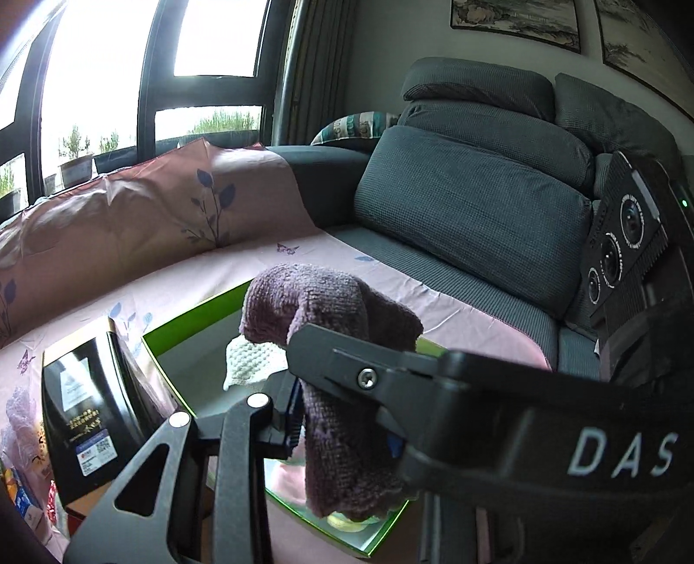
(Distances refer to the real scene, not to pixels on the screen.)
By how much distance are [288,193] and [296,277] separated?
59.5 cm

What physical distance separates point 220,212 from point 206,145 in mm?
166

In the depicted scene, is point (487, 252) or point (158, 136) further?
point (158, 136)

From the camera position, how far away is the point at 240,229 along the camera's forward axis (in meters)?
0.559

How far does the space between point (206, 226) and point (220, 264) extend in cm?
11.6

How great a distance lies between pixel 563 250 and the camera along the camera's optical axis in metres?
0.456

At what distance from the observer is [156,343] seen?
0.219m

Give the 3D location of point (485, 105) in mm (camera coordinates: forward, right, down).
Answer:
(631, 445, -578)

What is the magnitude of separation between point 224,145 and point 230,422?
1.439 meters

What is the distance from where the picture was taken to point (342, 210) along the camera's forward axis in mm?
772

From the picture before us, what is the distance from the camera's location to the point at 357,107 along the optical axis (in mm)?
1149

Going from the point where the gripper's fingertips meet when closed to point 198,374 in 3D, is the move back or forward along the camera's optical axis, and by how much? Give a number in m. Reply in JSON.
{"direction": "forward", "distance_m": 0.127}

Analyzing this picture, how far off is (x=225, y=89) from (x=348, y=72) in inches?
25.10

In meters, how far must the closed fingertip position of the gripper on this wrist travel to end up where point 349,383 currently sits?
0.069

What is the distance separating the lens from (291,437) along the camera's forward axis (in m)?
0.071

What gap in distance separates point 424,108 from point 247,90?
879 millimetres

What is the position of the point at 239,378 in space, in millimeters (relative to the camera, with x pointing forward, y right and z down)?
(211, -96, 83)

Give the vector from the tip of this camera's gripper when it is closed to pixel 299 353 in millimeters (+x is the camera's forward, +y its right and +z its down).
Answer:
(-50, -15, -13)

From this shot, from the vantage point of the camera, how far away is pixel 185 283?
15.87 inches

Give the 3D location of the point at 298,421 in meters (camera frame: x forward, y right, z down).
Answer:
(0.080, -0.016, 0.046)

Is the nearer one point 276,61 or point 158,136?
point 158,136

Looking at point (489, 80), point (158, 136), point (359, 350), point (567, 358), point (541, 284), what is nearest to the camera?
point (359, 350)

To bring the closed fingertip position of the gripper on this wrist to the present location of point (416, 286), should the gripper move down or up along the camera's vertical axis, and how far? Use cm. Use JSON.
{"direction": "up", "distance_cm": 3.1}

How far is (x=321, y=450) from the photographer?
75 millimetres

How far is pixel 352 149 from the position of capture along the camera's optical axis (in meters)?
0.905

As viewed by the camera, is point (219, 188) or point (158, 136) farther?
point (158, 136)

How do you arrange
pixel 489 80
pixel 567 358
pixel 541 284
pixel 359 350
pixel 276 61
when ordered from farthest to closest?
pixel 276 61, pixel 489 80, pixel 541 284, pixel 567 358, pixel 359 350
